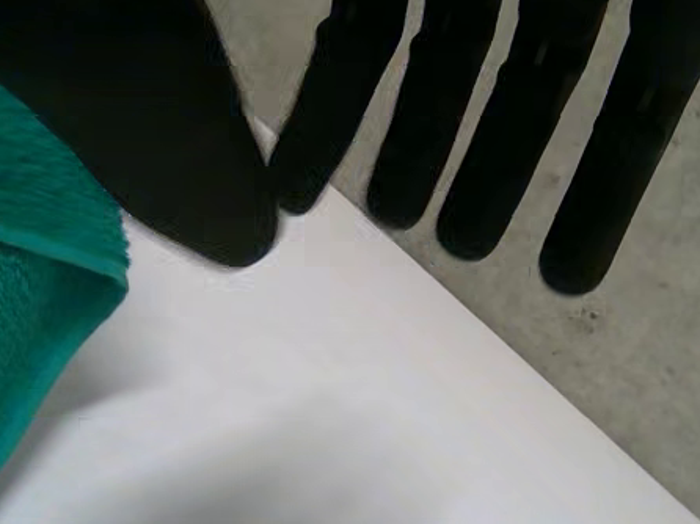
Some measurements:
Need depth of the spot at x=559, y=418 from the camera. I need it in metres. 0.534 m.
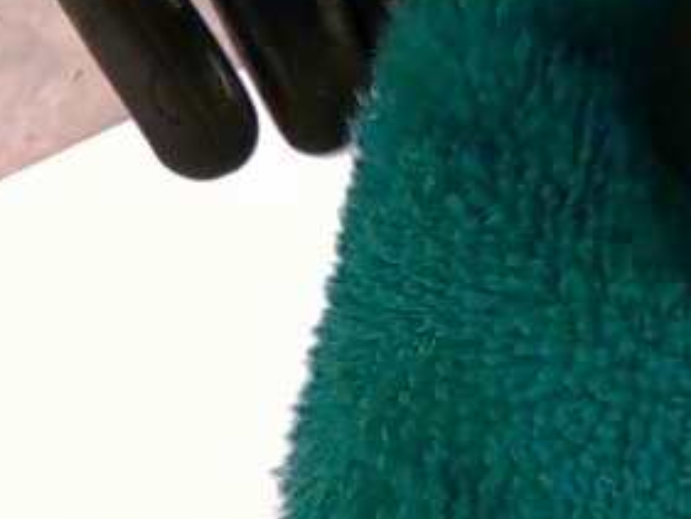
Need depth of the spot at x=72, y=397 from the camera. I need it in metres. 0.336 m.
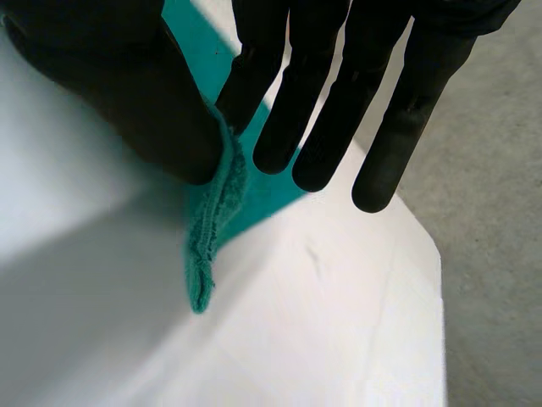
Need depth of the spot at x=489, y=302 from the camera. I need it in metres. 0.686 m.
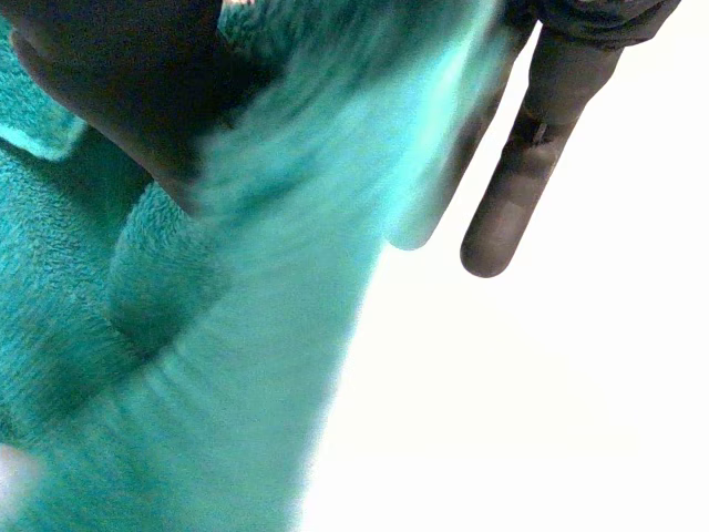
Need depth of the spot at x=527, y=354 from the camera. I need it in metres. 0.596 m.
